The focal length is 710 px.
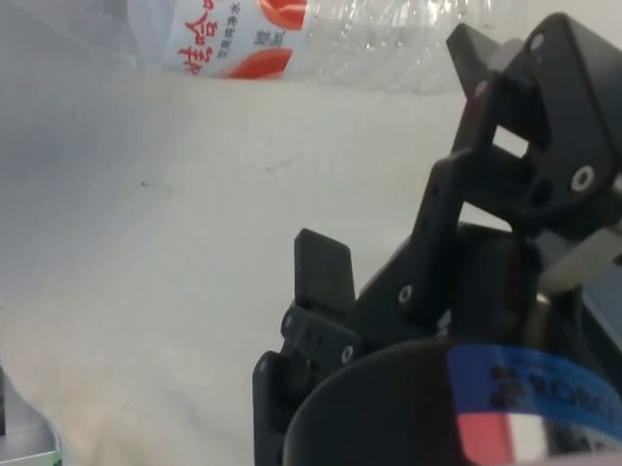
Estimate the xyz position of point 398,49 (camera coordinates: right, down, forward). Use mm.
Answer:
(34, -71, 279)

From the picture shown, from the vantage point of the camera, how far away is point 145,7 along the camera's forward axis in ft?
0.754

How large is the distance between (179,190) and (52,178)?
0.214ft

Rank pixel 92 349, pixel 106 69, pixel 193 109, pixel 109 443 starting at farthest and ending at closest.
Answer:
pixel 109 443
pixel 92 349
pixel 193 109
pixel 106 69

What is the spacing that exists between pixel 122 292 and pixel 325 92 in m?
0.168

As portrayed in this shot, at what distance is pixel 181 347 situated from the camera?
48.3 cm

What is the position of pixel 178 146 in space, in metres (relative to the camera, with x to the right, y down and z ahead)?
(-0.066, -0.043, 0.355)

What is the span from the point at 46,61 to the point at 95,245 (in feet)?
0.382

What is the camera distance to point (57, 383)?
1.490ft

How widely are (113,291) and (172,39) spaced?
21.5 centimetres

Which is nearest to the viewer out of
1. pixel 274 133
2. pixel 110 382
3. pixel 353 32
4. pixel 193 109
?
pixel 353 32

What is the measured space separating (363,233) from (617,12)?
7.64 inches

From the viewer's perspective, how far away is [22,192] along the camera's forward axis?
1.114 feet

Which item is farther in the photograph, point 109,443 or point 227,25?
point 109,443

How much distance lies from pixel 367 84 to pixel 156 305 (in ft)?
0.717

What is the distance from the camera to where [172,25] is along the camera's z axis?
23.3 cm

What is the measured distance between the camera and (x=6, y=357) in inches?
15.92

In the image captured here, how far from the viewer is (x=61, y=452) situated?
0.470 meters

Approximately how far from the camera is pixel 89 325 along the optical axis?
1.407 feet

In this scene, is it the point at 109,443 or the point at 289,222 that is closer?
the point at 289,222

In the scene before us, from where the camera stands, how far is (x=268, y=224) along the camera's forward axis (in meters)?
0.424

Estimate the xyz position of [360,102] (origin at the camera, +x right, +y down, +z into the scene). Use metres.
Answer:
(0.026, -0.070, 0.380)

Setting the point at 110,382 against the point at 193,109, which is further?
the point at 110,382
